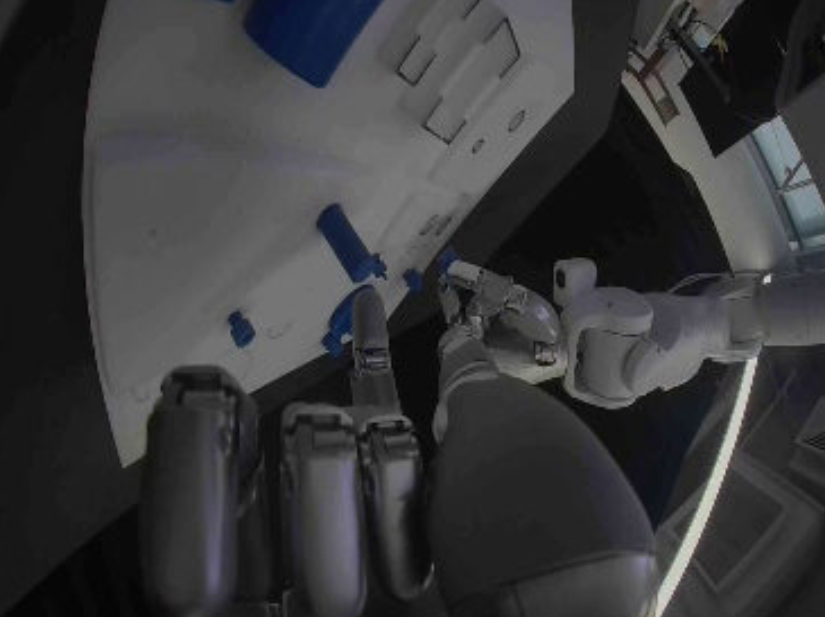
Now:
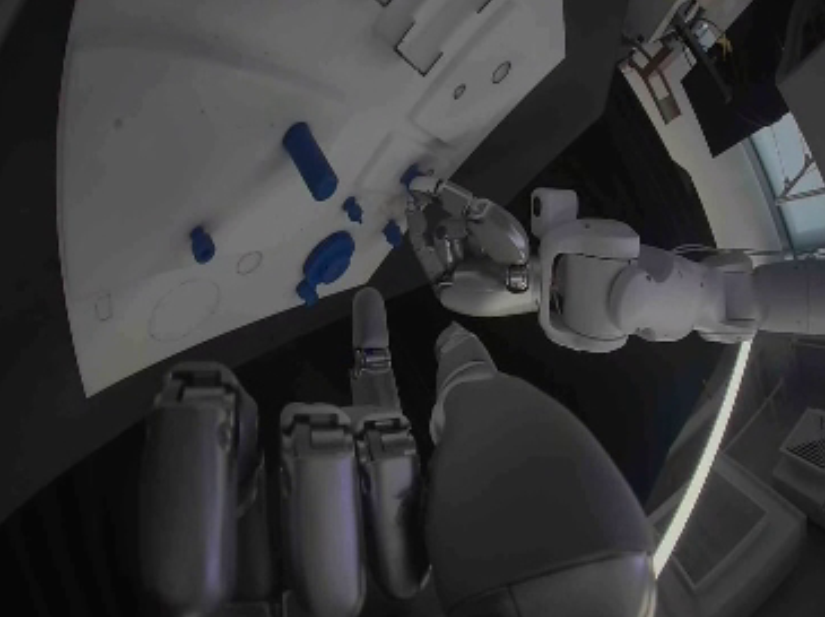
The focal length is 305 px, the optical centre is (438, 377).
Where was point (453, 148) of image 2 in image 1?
[469, 195]
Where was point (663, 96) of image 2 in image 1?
[660, 97]
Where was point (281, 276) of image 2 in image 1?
[308, 333]
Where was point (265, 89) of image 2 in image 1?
[299, 179]
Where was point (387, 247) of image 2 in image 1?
[406, 289]
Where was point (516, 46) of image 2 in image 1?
[530, 94]
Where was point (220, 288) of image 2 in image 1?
[252, 354]
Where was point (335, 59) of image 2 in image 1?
[363, 137]
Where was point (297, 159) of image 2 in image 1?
[331, 239]
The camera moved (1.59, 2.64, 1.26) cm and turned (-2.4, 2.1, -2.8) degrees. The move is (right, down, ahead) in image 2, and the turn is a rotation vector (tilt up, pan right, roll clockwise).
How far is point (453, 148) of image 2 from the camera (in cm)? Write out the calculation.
Same point in image 1: (469, 195)
Lens distortion: too large to triangulate
Depth by eye ≈ 30.5 cm
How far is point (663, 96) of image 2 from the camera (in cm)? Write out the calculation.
Same point in image 1: (660, 97)
Lens distortion: too large to triangulate
Depth by eye ≈ 198.7 cm
